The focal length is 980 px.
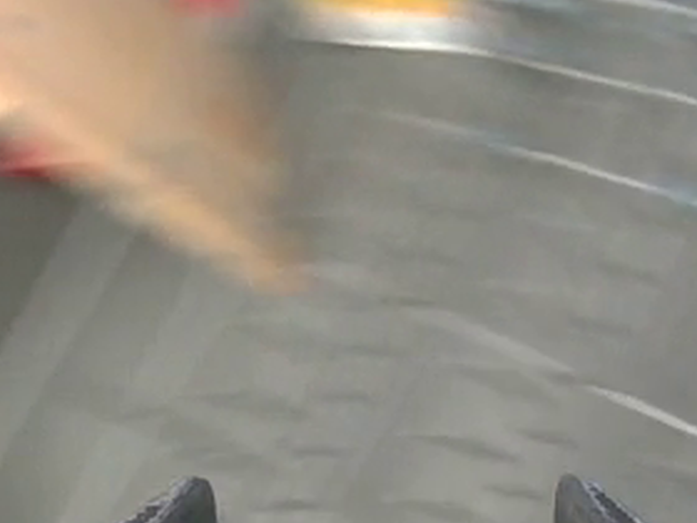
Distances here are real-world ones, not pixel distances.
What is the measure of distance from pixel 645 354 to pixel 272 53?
362mm

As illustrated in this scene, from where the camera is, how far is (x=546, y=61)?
0.539m

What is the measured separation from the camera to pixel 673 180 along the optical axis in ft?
1.512

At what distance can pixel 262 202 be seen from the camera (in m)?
0.582

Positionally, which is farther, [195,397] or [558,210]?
[195,397]

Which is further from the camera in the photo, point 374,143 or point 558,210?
point 374,143

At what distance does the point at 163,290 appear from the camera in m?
0.639

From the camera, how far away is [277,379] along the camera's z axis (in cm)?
54.9

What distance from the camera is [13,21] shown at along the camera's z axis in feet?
1.484

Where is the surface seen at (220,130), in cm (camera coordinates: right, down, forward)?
(-7.3, -7.4, 58.2)

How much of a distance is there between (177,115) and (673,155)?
0.854 ft

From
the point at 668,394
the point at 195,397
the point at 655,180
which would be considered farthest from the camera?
the point at 195,397

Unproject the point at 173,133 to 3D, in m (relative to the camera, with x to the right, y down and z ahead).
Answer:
(-0.092, -0.066, 0.531)

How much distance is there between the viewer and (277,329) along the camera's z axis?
0.566 m

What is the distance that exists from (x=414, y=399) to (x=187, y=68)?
24.1cm

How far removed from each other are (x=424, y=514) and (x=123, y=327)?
0.892 ft

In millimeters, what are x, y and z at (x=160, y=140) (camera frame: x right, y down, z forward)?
(-95, -60, 513)

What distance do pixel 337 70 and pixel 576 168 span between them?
199 millimetres

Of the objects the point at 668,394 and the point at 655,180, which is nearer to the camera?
the point at 668,394

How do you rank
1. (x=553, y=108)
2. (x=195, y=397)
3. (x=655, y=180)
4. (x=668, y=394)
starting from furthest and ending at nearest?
(x=195, y=397) > (x=553, y=108) > (x=655, y=180) > (x=668, y=394)

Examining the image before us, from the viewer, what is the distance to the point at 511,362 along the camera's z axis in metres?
0.468

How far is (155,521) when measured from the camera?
11.8cm

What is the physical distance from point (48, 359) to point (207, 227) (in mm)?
222
